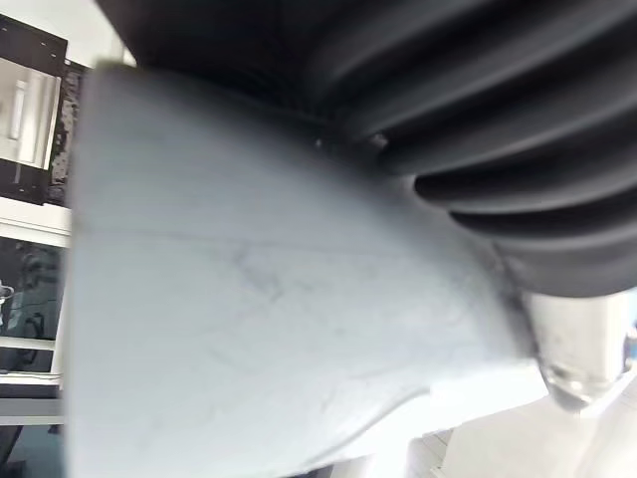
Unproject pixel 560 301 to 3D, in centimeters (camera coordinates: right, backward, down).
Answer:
(7.0, -9.0, 1.7)

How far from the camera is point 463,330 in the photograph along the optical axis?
0.296ft

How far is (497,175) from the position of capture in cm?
6.8

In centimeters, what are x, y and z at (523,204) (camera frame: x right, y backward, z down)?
(4.4, -6.8, -0.9)

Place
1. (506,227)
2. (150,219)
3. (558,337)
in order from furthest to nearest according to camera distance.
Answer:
(558,337) > (506,227) > (150,219)

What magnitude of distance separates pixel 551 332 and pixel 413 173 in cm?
7.5

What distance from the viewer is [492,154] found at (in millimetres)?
62

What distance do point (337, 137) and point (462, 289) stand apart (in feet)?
0.190

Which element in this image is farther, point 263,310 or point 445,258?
point 445,258

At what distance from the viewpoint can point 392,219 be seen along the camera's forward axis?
0.262ft

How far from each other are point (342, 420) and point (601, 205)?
0.252 ft

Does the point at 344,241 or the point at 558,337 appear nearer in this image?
the point at 344,241

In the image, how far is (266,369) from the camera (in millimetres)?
61

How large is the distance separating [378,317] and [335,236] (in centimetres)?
2.3

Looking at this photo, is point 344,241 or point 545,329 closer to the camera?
point 344,241

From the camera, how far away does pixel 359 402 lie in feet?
0.241

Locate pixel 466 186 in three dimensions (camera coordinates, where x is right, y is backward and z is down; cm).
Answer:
(3.3, -7.2, -1.4)

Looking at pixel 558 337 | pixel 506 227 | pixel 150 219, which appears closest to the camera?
pixel 150 219

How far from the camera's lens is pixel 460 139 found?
0.207 feet

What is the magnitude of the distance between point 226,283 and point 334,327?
0.086 ft

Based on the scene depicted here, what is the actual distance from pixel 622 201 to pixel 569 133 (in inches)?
0.74

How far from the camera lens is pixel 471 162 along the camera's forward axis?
66mm

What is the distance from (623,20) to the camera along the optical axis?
47mm
